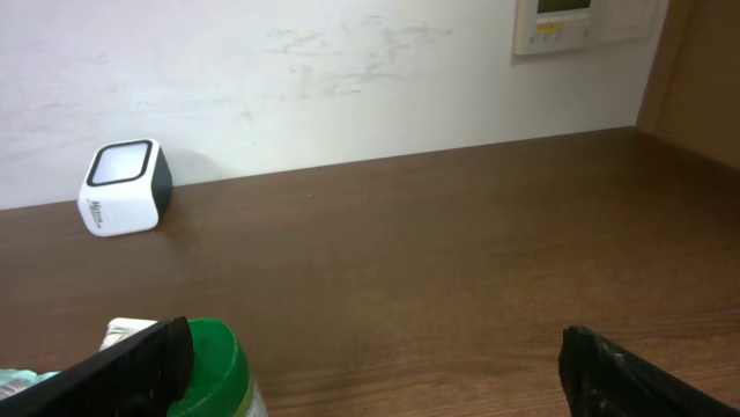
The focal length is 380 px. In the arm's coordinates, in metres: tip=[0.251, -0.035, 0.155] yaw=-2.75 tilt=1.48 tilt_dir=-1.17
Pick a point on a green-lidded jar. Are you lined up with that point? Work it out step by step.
Green-lidded jar: at (222, 395)
Where the gripper would land if lowered vertically: below the image
Error right in the image ≈ -0.083 m
Error up in the image ≈ 0.051 m
Image right, in the arm's axes = (cos(yaw), sin(yaw)) = (cos(-2.75), sin(-2.75)) = (-0.924, -0.382)
Image up, in the arm's axes = (-sin(yaw), cos(yaw)) = (0.382, -0.924)
Move = error right × image right + error up × image up = -0.083 × (-0.924, -0.382) + 0.051 × (0.382, -0.924) = (0.096, -0.015) m
Target = tip + move = (0.251, -0.035) + (0.096, -0.015) = (0.347, -0.050) m
Length of the move = √(0.096² + (-0.015)²) = 0.097 m
Lined up (within 0.02 m)? 0.097 ≥ 0.02, so no
